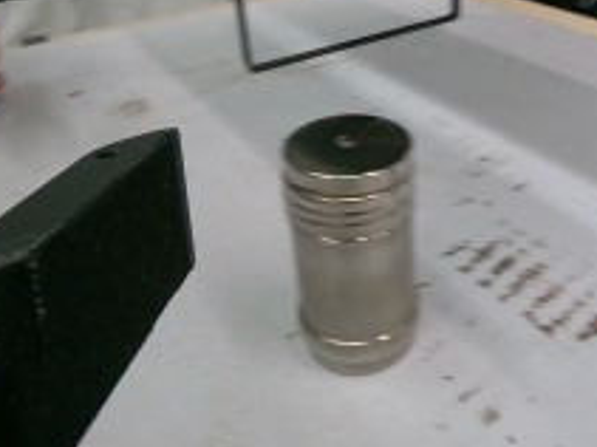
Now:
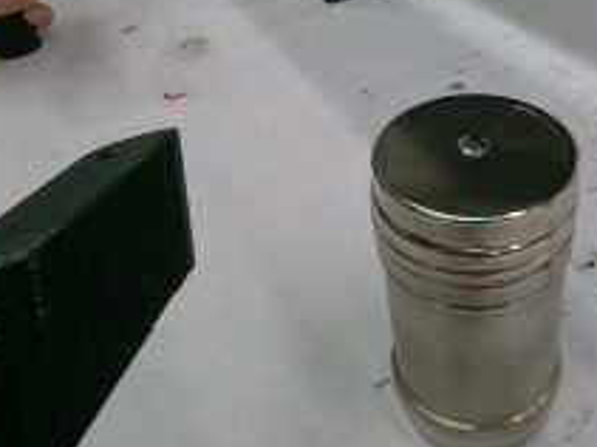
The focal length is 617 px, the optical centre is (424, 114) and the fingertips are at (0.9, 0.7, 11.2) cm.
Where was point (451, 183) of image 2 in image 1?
[333, 160]
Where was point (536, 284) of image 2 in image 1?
[389, 224]
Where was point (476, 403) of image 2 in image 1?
[355, 322]
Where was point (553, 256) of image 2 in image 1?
[398, 205]
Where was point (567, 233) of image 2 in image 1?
[406, 191]
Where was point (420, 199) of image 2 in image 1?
[314, 169]
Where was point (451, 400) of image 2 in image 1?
[338, 322]
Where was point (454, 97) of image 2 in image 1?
[338, 116]
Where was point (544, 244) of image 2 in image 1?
[391, 195]
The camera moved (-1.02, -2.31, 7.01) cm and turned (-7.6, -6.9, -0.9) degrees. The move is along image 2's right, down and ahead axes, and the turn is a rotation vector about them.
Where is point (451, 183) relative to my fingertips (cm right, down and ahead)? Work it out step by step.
Match in image 1: (333, 160)
Lens distortion: small
With the camera's turn undone = (333, 160) rotated by (7.6, 6.9, 0.9) degrees = (408, 77)
Disparity in y = 77 − 183 = -106 px
Pixels from centre = 77 − 114 = -37 px
Depth = (focal length × move down − pixels from centre × move ahead) / disparity = (617 × (-2.31) − (-37) × 7.01) / (-106) = (-1425.27 − (-259.37)) / (-106) = -1165.9 / (-106) = 11.0 cm
Right of the camera = (x − centre x) × depth / focal length = (451 − 424) × 11.0 / 617 = 0.5 cm
Down from the camera = (y − centre y) × depth / focal length = (183 − 114) × 11.0 / 617 = 1.2 cm
From the fingertips = (right, down, depth) − fingertips = (0.5, 1.2, 11.0) − (0.9, 0.7, 11.2) = (-0.4, 0.5, -0.2) cm
Between the fingers? yes
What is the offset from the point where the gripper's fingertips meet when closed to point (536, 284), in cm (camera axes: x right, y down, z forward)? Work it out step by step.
Match in image 1: (389, 224)
Lens distortion: small
With the camera's turn undone = (389, 224) rotated by (7.6, 6.9, 0.9) degrees = (462, 141)
Disparity in y = 141 − 284 = -143 px
Pixels from centre = 141 − 114 = 27 px
Depth = (focal length × move down − pixels from centre × move ahead) / disparity = (617 × (-2.31) − 27 × 7.01) / (-143) = (-1425.27 − 189.27) / (-143) = -1614.54 / (-143) = 11.3 cm
Right of the camera = (x − centre x) × depth / focal length = (536 − 424) × 11.3 / 617 = 2.1 cm
Down from the camera = (y − centre y) × depth / focal length = (284 − 114) × 11.3 / 617 = 3.1 cm
From the fingertips = (right, down, depth) − fingertips = (2.1, 3.1, 11.3) − (0.9, 0.7, 11.2) = (1.2, 2.4, 0.1) cm
Between the fingers? no
